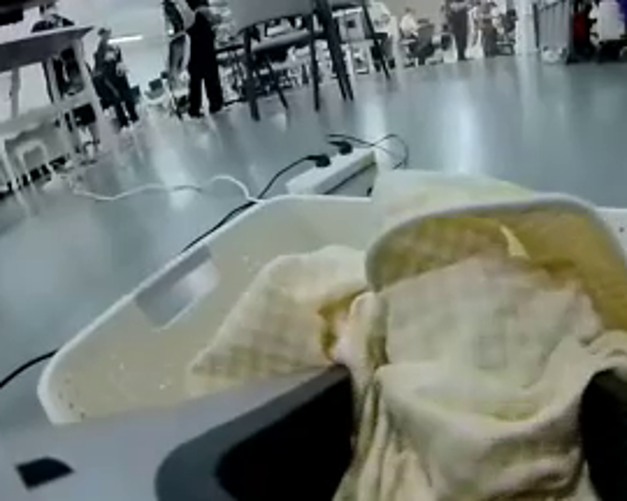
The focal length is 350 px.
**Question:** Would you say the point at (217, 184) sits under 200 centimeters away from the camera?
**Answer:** yes

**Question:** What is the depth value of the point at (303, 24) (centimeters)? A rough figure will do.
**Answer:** 189 centimeters

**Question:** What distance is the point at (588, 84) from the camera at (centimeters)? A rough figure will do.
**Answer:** 117 centimeters

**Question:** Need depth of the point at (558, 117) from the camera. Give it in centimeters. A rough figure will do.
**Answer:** 84 centimeters

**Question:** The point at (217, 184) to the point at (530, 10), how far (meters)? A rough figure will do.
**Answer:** 4.63 meters

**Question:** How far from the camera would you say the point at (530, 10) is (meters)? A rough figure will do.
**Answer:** 3.27 meters

